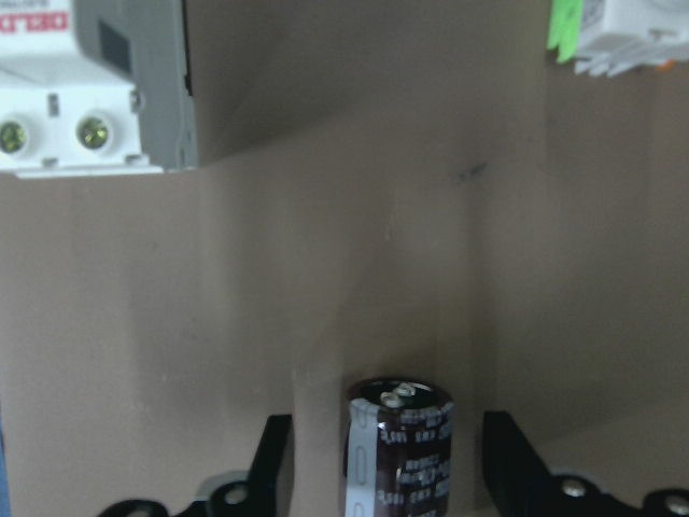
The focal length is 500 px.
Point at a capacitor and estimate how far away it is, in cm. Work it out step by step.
Pixel: (401, 417)
Edge pixels: (347, 446), (450, 450)
Size in the image = √((450 - 347)² + (450 - 446)²) = 103 px
Real size ≈ 2.8 cm
Distance from the camera = focal length × real size / size in the image = 500 × 2.8 / 103 = 13.6 cm
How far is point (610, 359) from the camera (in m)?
0.16
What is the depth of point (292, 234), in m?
0.15
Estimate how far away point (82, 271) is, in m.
0.15
